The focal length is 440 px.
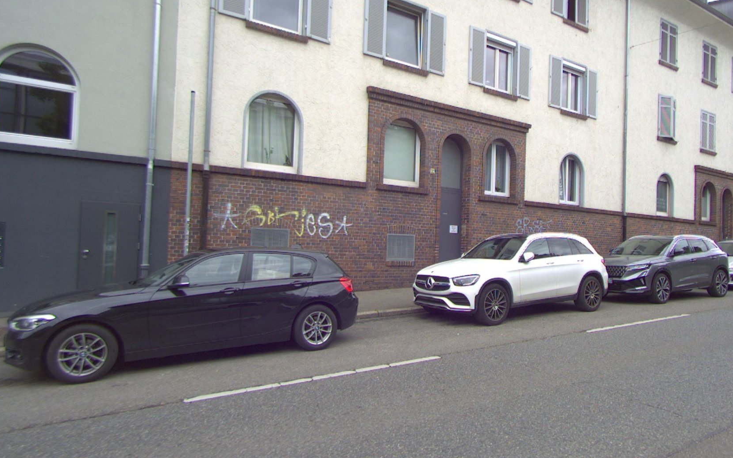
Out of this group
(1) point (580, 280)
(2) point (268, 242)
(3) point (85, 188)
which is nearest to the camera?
(3) point (85, 188)

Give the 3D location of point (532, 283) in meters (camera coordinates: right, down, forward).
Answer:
(3.24, 1.02, 8.32)

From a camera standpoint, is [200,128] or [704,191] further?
[704,191]

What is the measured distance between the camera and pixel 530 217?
1407 cm

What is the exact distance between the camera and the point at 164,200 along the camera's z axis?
29.6ft

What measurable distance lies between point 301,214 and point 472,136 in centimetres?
580

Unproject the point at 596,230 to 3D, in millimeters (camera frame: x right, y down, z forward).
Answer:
(8546, 55, 15759)

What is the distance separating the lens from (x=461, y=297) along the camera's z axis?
24.8 feet

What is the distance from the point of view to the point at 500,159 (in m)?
14.2

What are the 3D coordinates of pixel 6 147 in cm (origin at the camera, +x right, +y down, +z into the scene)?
(-622, -135, 789)

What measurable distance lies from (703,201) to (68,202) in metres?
24.5

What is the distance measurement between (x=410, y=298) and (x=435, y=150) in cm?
493

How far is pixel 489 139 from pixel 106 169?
33.8 feet

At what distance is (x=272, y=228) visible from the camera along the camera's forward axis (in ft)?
33.8

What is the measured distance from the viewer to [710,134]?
19.8 metres

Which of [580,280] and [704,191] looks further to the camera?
[704,191]

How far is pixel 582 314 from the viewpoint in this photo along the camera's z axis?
8243 mm

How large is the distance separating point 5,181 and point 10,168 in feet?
0.74

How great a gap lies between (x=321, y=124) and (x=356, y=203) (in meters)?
2.04

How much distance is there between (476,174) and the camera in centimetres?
1299

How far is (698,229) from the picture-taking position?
63.3ft

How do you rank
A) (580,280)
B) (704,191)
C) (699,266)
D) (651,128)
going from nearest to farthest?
(580,280) → (699,266) → (651,128) → (704,191)
